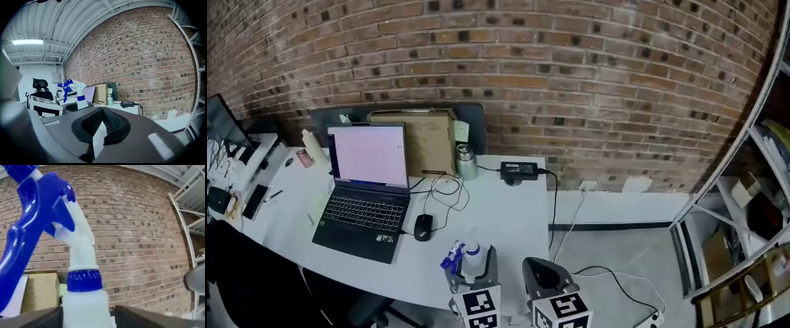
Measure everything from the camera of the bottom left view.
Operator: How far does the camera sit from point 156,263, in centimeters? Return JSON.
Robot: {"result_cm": 80.4}
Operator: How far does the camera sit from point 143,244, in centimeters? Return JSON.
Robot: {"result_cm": 82.6}
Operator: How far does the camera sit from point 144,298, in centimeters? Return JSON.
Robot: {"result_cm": 67.0}
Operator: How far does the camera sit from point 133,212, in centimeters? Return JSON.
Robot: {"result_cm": 92.0}
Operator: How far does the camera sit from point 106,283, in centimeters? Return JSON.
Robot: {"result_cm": 63.8}
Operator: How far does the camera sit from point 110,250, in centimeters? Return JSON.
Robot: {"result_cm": 72.9}
